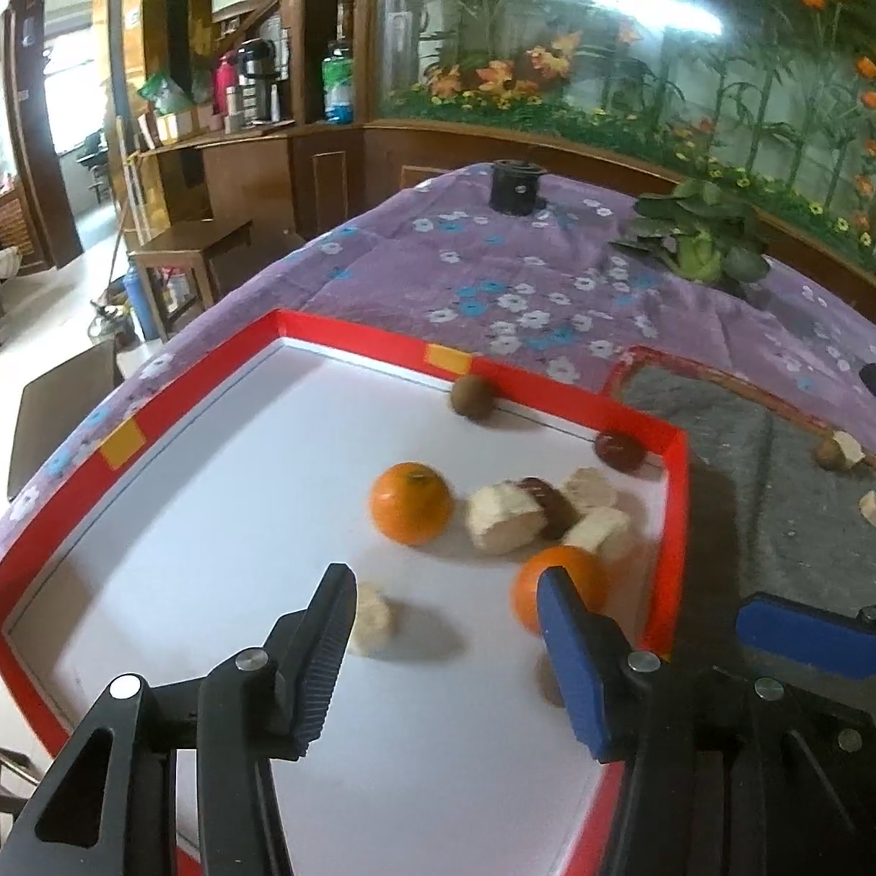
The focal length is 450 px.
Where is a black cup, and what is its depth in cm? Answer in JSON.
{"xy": [515, 184], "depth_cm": 44.0}
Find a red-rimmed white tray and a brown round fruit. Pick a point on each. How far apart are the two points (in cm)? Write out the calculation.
Red-rimmed white tray: pixel (551, 404), depth ≈ 22.9 cm
Brown round fruit: pixel (472, 396), depth ≈ 22.3 cm
Offset across the image ≈ 4.3 cm
Depth offset = 22.9 − 22.3 = 0.6 cm
Total distance = √(offset across the image² + depth offset²) = √(4.3² + 0.6²) = 4.3 cm
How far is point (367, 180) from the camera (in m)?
1.25
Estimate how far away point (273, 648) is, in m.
0.08
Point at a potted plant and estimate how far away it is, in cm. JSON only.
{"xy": [703, 238], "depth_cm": 35.5}
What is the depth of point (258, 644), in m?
0.15
